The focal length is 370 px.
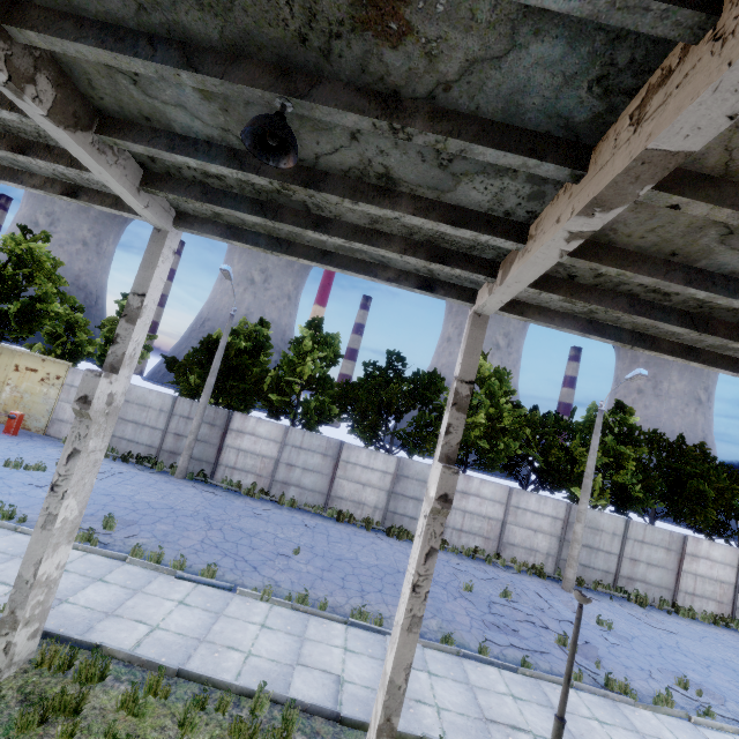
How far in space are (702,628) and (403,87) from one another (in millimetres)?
24673

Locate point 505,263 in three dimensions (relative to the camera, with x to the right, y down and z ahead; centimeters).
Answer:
(198, -154, 538)

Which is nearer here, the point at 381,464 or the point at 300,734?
the point at 300,734

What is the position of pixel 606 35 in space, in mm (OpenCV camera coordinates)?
(1678, -2364, 2613)

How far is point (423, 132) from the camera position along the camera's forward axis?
3441 millimetres

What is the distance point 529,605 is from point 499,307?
13.4 m

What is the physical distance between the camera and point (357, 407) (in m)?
22.0

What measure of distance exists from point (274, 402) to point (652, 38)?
69.5 feet

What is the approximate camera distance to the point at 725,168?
10.9 ft

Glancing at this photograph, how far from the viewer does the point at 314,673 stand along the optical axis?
7.45 meters

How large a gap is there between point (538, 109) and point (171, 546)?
43.7ft

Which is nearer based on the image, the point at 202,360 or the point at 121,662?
the point at 121,662

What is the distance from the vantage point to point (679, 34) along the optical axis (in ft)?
7.47

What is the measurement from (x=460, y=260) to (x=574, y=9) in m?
3.40

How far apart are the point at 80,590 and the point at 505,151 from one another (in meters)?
11.3

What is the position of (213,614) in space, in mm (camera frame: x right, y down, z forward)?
(-3609, 5660, 8523)

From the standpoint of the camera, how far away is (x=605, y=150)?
317 centimetres

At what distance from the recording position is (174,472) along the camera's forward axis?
1831 cm

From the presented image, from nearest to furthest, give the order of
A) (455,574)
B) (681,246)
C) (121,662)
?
(681,246), (121,662), (455,574)

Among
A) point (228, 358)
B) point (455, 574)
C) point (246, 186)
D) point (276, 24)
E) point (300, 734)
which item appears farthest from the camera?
point (228, 358)

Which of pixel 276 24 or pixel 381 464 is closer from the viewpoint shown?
pixel 276 24

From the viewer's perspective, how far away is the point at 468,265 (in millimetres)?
5637

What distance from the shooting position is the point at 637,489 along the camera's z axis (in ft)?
72.0
